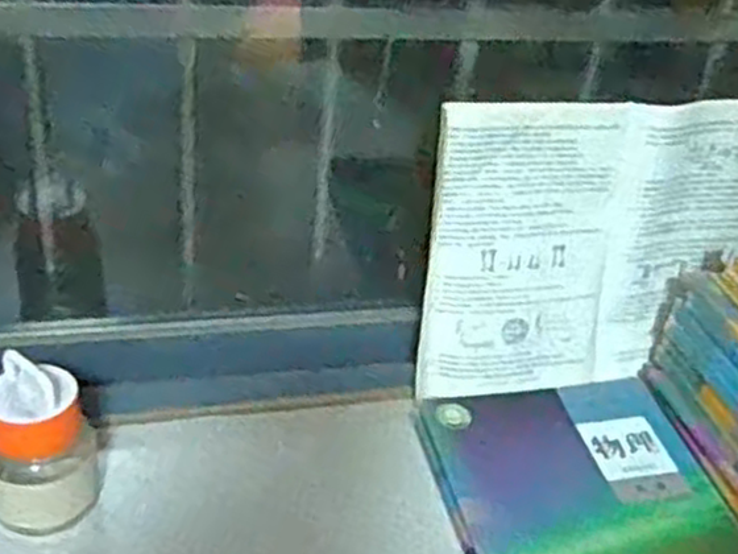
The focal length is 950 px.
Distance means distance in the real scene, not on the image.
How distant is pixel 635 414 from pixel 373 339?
9.62 inches

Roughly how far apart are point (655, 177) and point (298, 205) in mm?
318

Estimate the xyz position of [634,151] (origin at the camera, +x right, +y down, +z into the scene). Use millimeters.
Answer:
(230, -109, 816)

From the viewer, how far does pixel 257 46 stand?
0.77m

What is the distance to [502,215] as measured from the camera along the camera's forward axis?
805 mm

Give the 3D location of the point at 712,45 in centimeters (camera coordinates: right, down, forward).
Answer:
(30.9, -20.8, 84.6)

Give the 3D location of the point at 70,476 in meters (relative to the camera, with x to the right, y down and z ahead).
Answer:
(-0.223, 0.149, 0.716)

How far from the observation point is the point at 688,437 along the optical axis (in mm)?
815

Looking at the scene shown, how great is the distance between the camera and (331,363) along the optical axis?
2.813 feet

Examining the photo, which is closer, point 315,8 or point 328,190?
point 315,8

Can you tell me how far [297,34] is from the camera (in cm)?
77.3

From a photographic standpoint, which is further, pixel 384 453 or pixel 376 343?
pixel 376 343

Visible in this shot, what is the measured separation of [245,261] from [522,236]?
25.1cm

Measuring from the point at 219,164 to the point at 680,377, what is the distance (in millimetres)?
444

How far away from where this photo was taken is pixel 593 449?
80.2 centimetres

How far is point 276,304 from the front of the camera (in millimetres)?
882

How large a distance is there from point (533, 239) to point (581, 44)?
0.579 feet

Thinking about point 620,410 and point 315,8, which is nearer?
point 315,8

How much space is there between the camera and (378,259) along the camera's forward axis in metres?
0.89

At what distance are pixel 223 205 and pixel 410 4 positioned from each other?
0.24 m

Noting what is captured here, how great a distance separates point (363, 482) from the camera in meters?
0.76
